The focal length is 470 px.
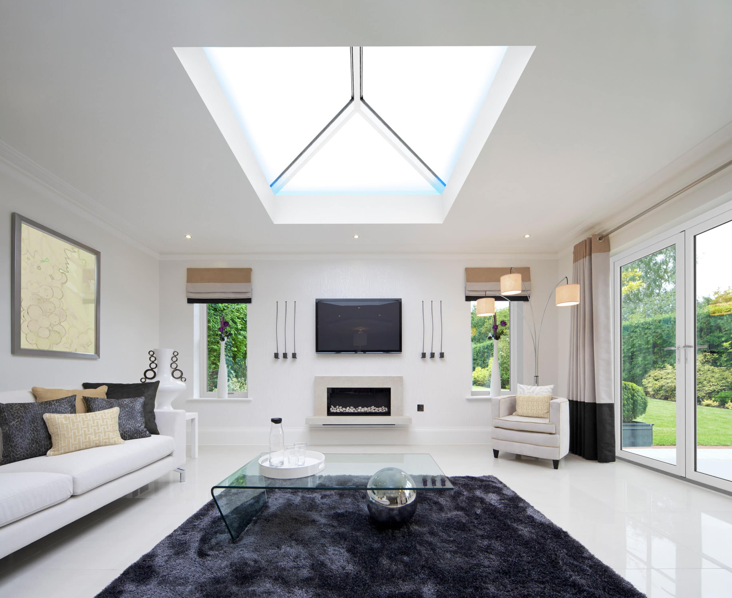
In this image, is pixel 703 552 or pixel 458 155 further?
pixel 458 155

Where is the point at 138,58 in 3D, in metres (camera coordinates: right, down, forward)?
(-1.09, -1.15, 2.24)

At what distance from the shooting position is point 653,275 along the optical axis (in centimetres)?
432

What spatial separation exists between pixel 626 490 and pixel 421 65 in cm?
354

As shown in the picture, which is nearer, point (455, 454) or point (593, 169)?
point (593, 169)

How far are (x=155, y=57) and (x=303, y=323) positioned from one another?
159 inches

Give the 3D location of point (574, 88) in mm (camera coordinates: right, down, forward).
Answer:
(1109, -1117, 2482)

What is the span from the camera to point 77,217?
420 cm

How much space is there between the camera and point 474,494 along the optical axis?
3496 mm

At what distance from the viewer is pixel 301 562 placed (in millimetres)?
2311

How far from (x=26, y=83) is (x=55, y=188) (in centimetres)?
158

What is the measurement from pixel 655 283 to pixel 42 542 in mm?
5005

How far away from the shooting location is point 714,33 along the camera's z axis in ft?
6.84

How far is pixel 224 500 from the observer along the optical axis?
2.61 m

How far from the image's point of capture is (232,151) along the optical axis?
10.7 feet

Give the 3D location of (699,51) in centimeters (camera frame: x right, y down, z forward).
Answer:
(157, -116, 221)

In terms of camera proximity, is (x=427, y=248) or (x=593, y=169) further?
(x=427, y=248)

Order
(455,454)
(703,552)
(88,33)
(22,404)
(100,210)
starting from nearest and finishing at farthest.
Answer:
(88,33)
(703,552)
(22,404)
(100,210)
(455,454)

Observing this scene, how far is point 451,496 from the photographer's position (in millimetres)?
3451

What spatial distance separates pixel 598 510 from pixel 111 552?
2.99m

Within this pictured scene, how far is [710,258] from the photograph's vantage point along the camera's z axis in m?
3.62

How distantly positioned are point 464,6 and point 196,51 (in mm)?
1461

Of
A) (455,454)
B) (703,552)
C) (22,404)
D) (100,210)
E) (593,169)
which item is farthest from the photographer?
(455,454)
